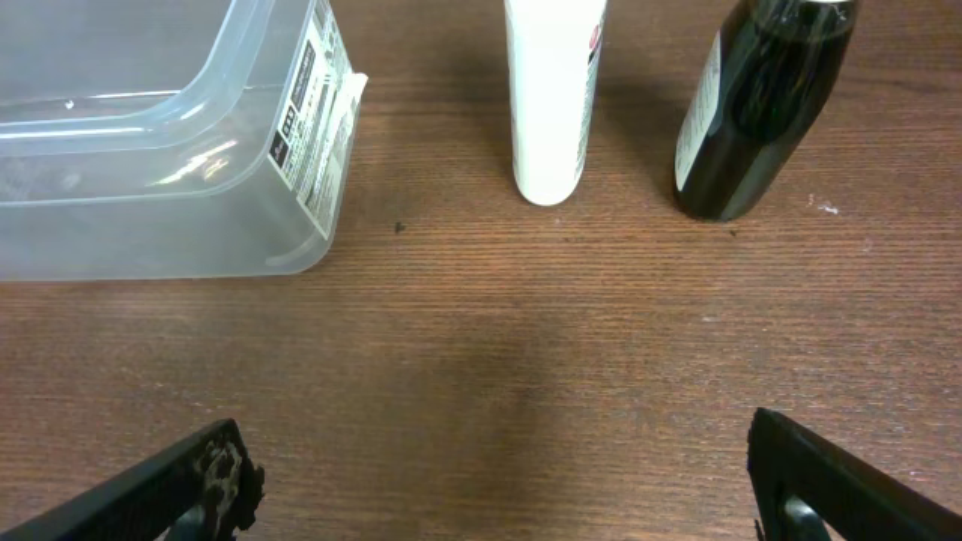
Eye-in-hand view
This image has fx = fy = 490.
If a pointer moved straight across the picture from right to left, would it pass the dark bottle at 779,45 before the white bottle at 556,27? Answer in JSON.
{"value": "yes"}
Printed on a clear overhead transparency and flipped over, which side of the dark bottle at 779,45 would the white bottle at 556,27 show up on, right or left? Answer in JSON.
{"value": "right"}
